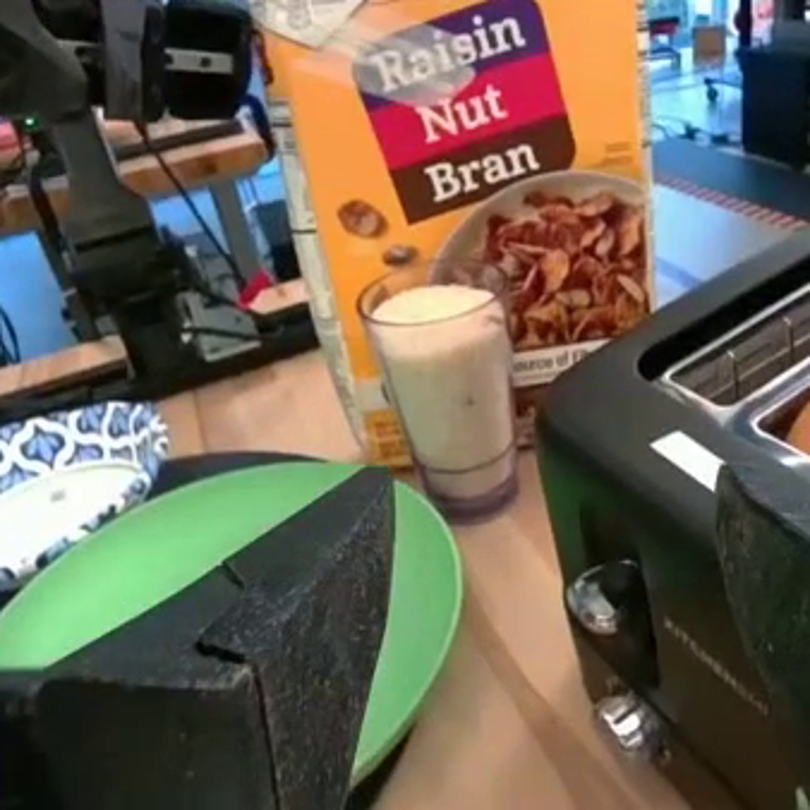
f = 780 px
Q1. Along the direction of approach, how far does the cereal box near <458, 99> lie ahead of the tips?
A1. 0.38 meters

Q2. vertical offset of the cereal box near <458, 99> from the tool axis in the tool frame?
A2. 0.05 meters up

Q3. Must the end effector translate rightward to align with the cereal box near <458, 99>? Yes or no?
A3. no

